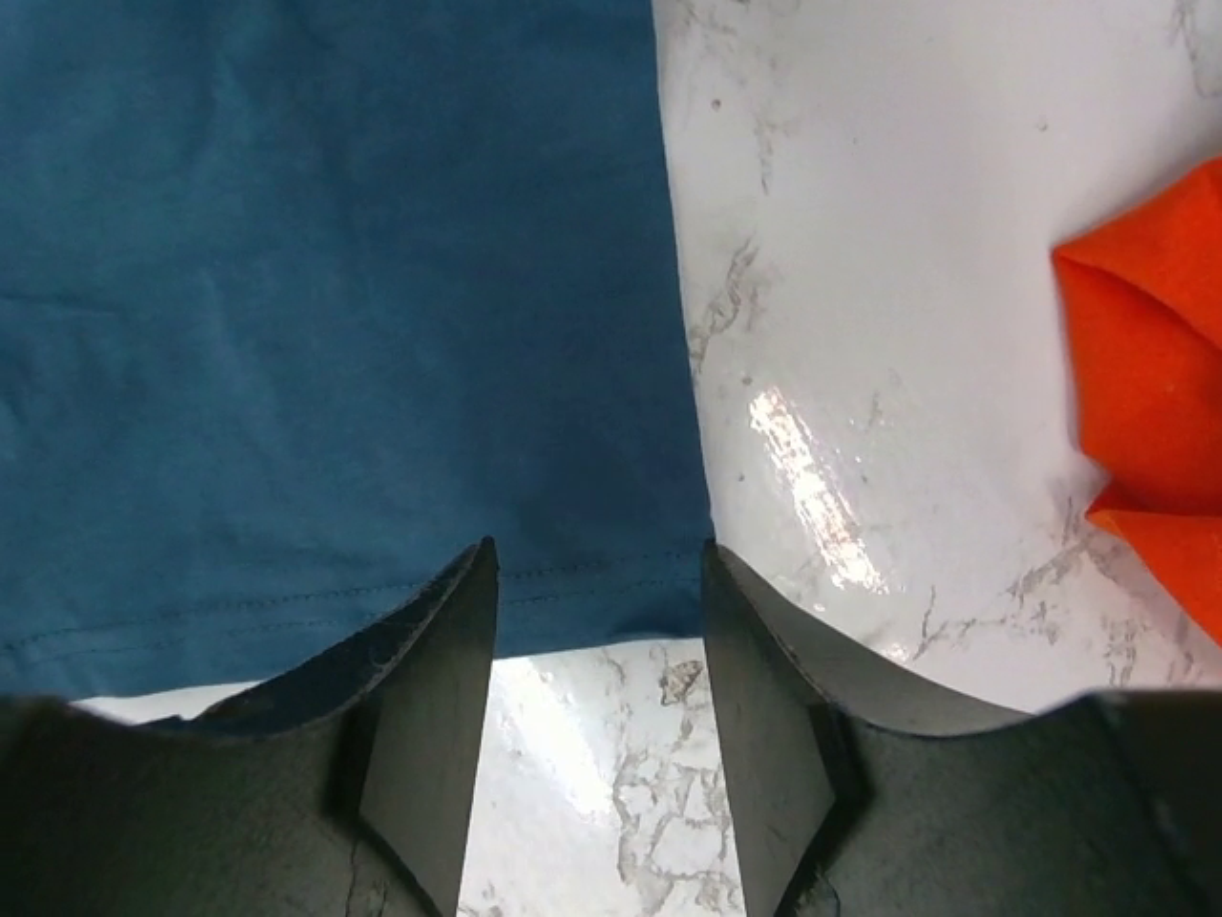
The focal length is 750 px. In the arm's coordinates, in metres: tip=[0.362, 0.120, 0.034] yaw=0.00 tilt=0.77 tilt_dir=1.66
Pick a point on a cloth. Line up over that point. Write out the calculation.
Cloth: at (1138, 277)
Spot straight below the gripper: (604, 545)
Offset right in the image ~ 0.105 m
Offset up in the image ~ 0.056 m
Image right, in the arm's axes = (cos(yaw), sin(yaw)) = (cos(0.00), sin(0.00)) = (1.000, 0.000)
Image up, in the arm's axes = (-sin(yaw), cos(yaw)) = (0.000, 1.000)
Move = offset right * image right + offset up * image up = 0.105 * (1.000, 0.000) + 0.056 * (0.000, 1.000) = (0.105, 0.056) m
Goal = tip + move = (0.362, 0.120) + (0.105, 0.056) = (0.467, 0.176) m
Length of the move = sqrt(0.105**2 + 0.056**2) = 0.119 m
Lined up before moving (within 0.02 m)? 0.119 >= 0.02, so no
